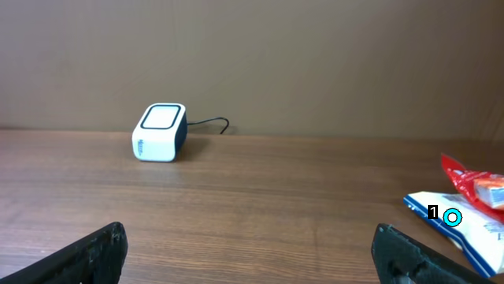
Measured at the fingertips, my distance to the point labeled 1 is 0.35 m.
